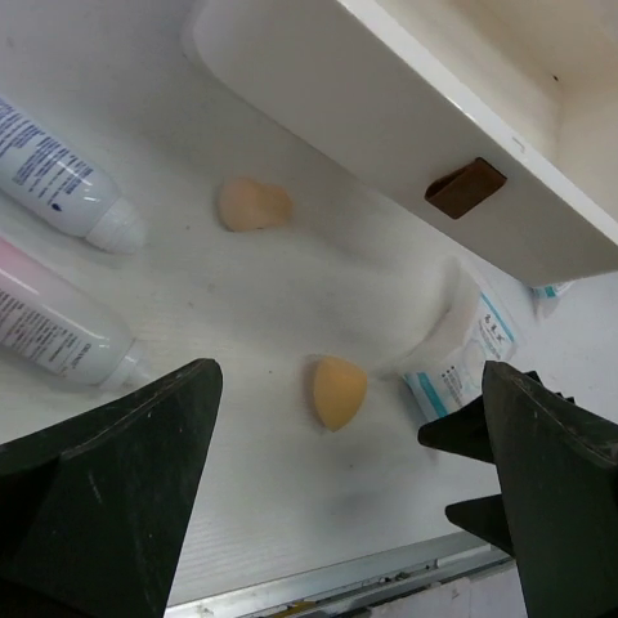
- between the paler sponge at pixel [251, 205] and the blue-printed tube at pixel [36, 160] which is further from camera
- the paler sponge
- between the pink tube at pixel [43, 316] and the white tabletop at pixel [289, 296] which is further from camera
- the white tabletop
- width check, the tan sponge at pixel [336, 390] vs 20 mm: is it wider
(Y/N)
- Y
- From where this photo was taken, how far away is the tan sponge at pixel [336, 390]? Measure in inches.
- 14.6 in
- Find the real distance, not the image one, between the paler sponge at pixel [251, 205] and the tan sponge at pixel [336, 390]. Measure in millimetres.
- 145 mm
